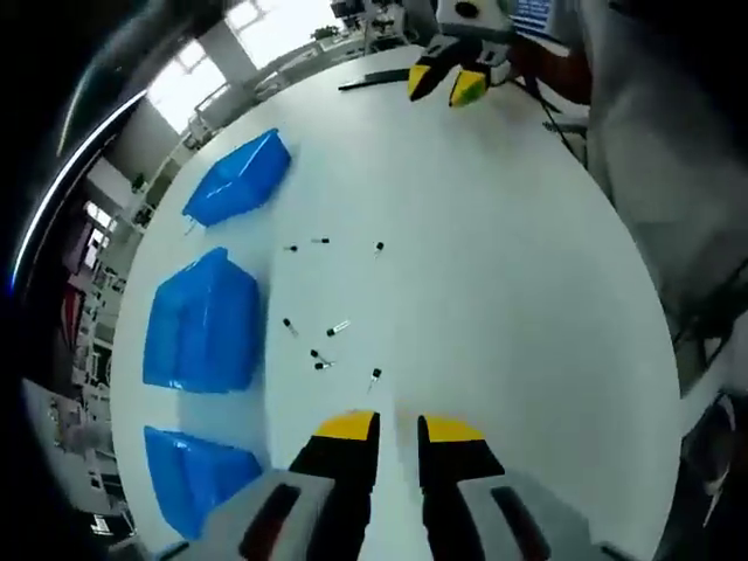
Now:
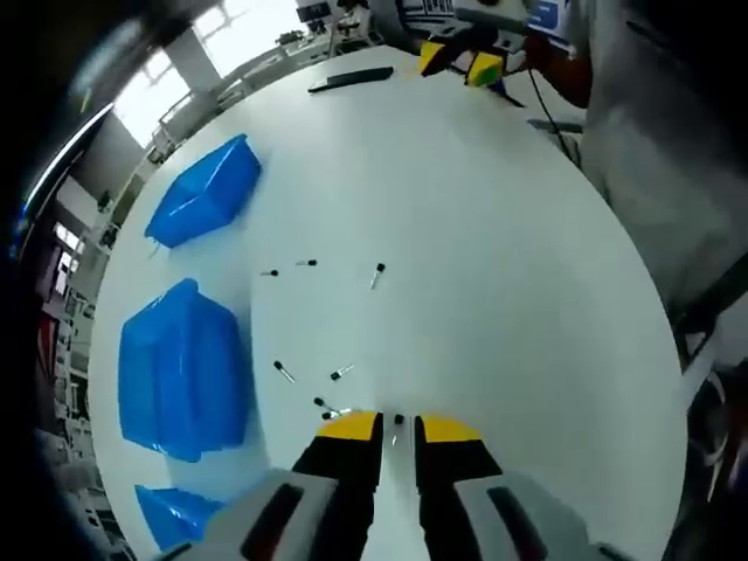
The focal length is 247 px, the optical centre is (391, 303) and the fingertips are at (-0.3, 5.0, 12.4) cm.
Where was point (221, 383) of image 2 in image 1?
[237, 334]
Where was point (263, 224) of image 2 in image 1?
[290, 208]
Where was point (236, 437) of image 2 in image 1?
[244, 381]
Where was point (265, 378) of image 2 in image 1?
[276, 333]
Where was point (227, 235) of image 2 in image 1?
[258, 216]
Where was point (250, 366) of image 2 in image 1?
[265, 323]
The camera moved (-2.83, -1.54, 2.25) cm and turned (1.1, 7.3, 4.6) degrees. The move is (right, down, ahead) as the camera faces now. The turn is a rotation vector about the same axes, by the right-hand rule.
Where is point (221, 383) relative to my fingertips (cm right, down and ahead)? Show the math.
In image 1: (237, 334)
Lens distortion: too large to triangulate
Estimated depth ≈ 13.3 cm
Right of the camera ≈ -11.7 cm
Down from the camera ≈ 5.5 cm
Offset = (right, down, depth) − fingertips = (-11.7, 5.5, 13.3) − (-0.3, 5.0, 12.4) = (-11.4, 0.5, 0.9) cm
Is that point where the fingertips would close? no
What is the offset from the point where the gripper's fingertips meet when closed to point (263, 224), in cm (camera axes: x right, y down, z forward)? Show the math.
In image 1: (290, 208)
Lens distortion: too large to triangulate
Estimated depth ≈ 20.7 cm
Right of the camera ≈ -12.4 cm
Down from the camera ≈ -7.6 cm
Offset = (right, down, depth) − fingertips = (-12.4, -7.6, 20.7) − (-0.3, 5.0, 12.4) = (-12.1, -12.6, 8.3) cm
Is that point where the fingertips would close? no
